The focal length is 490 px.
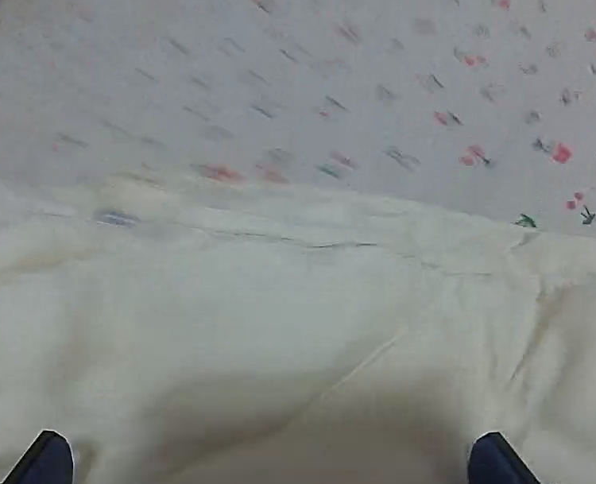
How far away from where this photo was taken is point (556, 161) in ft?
0.706

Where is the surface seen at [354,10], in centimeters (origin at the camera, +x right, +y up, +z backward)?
(4.2, 16.7, -32.5)

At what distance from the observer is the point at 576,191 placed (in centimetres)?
20.3

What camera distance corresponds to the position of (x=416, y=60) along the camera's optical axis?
276 millimetres

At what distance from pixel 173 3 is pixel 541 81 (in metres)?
0.315

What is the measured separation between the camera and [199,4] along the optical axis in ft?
1.269

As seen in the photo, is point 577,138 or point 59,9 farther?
point 59,9

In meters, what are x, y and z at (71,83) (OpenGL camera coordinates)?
(-0.176, 0.130, -0.346)

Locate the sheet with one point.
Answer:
(428, 61)

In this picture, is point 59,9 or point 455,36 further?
point 59,9

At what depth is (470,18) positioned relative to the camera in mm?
298

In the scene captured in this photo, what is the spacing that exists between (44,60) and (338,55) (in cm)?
27.8

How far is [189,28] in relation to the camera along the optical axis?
1.186 ft

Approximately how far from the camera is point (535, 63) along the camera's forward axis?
10.36 inches

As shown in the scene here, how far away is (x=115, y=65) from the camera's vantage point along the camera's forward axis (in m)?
0.348

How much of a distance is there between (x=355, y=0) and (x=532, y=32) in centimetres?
13.0

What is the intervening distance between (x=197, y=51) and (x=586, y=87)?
10.23 inches

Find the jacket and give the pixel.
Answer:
(269,300)
